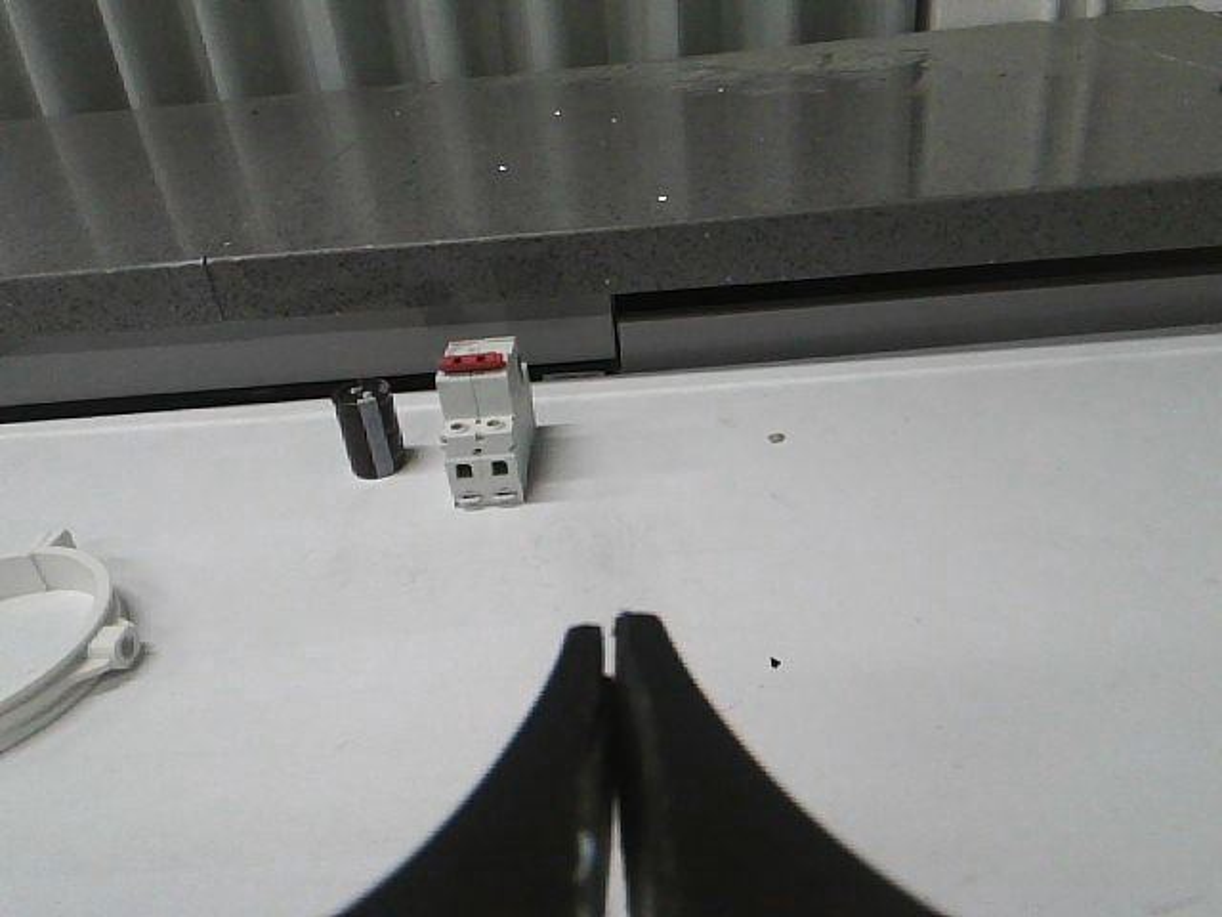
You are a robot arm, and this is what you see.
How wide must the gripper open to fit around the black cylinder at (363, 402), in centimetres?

Around 2.7 centimetres.

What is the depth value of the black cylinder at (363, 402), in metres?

Around 0.481 metres.

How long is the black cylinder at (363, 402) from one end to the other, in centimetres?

Around 5.2 centimetres.

